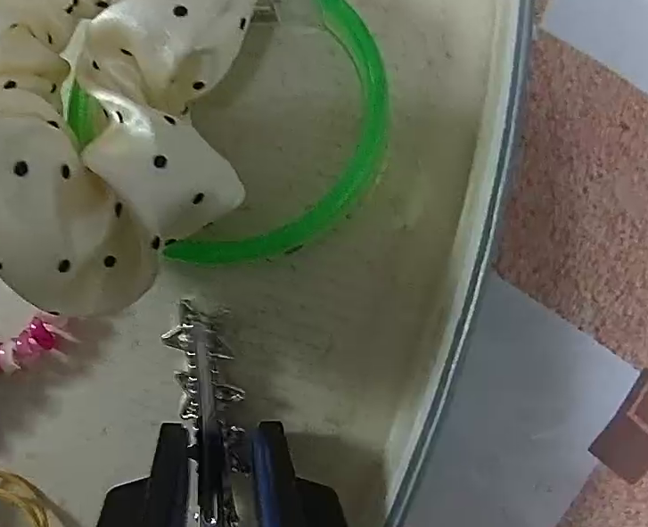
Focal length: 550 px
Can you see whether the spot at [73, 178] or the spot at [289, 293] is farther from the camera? The spot at [289, 293].
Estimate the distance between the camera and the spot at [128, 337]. About 0.131 m.
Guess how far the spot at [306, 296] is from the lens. About 0.128 m.
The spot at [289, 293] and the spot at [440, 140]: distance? About 0.051 m.
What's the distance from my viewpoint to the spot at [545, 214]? About 0.126 m.
